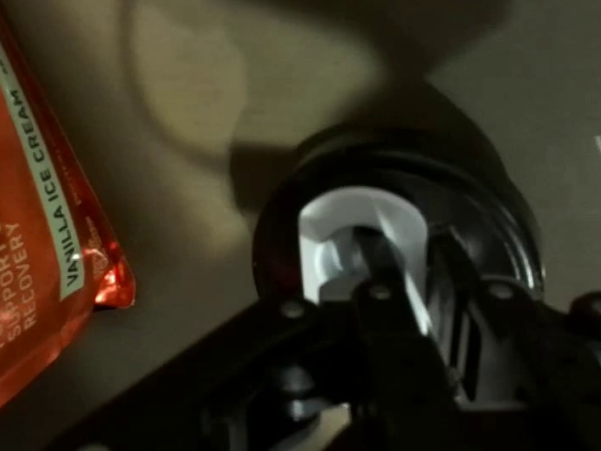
**So how far away from us is pixel (155, 295) in this picture? Answer in a sentence.**
Pixel (155, 295) sits about 287 mm away.

**What distance separates pixel (163, 110) from the camera? Tell me briefly.**
About 243 mm.

**Work out which of the black lid at (454, 194) and pixel (99, 424) is closer to the camera. Answer in a sentence.**
That's pixel (99, 424).

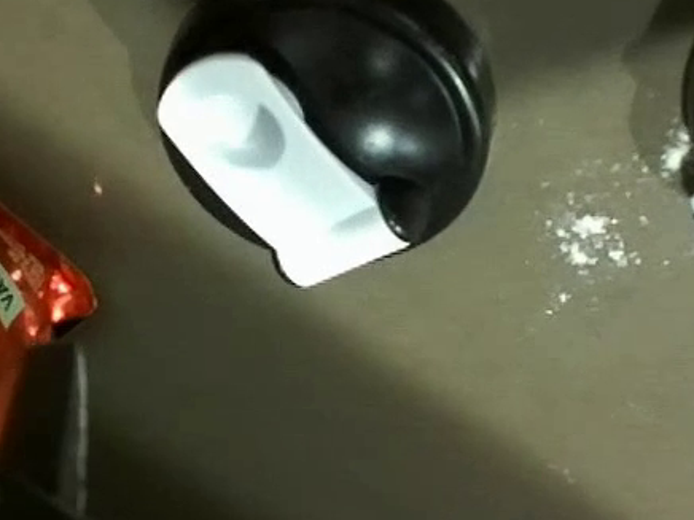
**So how far away from us is the smaller lid at (384, 38) in this picture? Answer in a sentence.**
The smaller lid at (384, 38) sits about 305 mm away.

**What distance separates pixel (608, 2) from the camera? Tell me briefly.**
About 311 mm.

**Work out which of pixel (365, 501) and pixel (518, 21) is closer to the camera. Answer in a sentence.**
That's pixel (518, 21).

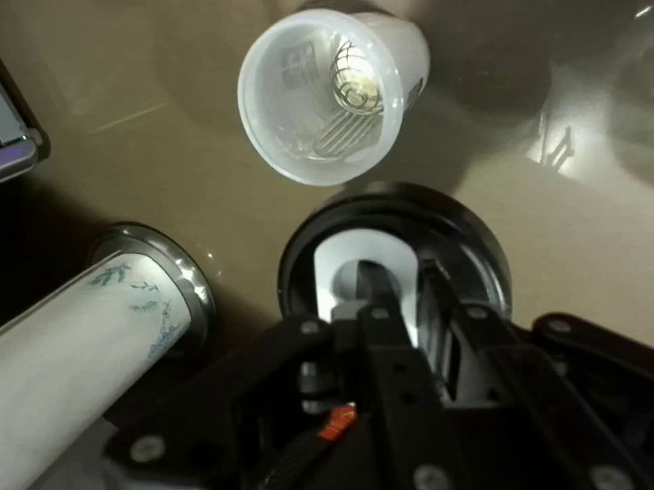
**So how far away from us is the lid at (469, 235) in this picture? Answer in a sentence.**
The lid at (469, 235) sits about 170 mm away.

**What distance separates pixel (346, 135) from the camera? Tell me briefly.**
About 336 mm.

**Work out which of pixel (230, 455) and pixel (648, 105) is closer to the camera. Answer in a sentence.**
That's pixel (230, 455).

